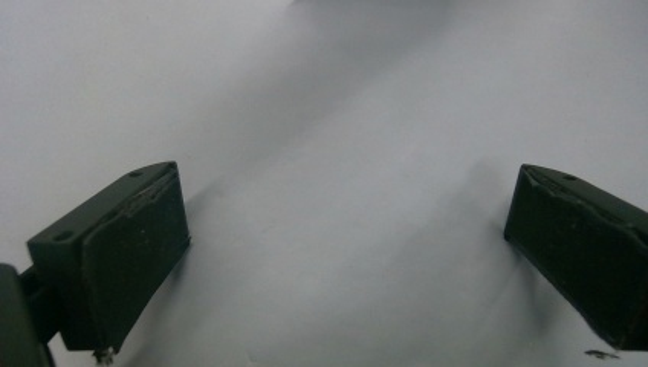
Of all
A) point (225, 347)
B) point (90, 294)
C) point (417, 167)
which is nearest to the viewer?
point (90, 294)

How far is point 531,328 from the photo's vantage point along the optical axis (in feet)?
0.29

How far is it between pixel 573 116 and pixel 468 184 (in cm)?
5.0

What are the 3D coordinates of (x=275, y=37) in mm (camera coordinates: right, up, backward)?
(-18, 56, -127)

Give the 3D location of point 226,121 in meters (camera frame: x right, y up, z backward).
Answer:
(-0.033, 0.021, -0.111)

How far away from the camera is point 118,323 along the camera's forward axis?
0.203 ft

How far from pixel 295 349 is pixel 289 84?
85 millimetres

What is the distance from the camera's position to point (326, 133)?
11.0cm

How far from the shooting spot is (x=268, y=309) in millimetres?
88

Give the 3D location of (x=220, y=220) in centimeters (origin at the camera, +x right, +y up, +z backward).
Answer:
(-3.1, -1.1, -9.8)

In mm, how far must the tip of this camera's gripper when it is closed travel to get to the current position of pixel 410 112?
38

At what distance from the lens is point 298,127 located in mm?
111

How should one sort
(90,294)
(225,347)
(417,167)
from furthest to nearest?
(417,167) > (225,347) > (90,294)

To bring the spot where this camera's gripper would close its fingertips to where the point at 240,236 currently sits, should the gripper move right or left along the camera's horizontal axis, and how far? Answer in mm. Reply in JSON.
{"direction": "left", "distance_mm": 34}

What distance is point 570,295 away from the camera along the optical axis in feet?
0.21

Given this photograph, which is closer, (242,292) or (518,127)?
(242,292)

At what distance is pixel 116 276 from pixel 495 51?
5.53 inches

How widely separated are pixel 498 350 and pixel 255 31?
0.13 m

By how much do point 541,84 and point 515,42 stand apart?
21 mm

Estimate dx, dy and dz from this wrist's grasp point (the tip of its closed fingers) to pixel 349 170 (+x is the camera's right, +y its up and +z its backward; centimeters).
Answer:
(-0.2, 1.2, 0.9)

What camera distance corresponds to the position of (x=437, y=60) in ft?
0.41

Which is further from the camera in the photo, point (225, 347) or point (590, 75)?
point (590, 75)

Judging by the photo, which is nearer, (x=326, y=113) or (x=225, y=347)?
(x=225, y=347)

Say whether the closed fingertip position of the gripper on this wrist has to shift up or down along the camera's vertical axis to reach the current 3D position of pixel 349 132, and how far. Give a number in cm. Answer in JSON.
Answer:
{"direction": "up", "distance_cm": 2.5}

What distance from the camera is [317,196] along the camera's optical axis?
101 millimetres

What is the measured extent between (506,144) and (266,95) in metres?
0.08

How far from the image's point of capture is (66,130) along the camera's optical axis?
0.11 metres
